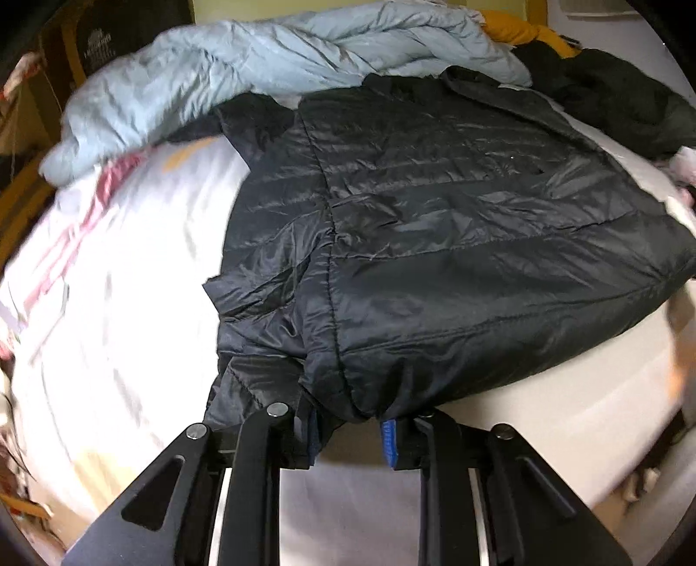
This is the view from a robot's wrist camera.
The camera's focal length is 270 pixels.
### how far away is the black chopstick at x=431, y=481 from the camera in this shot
The camera can't see the black chopstick from here.

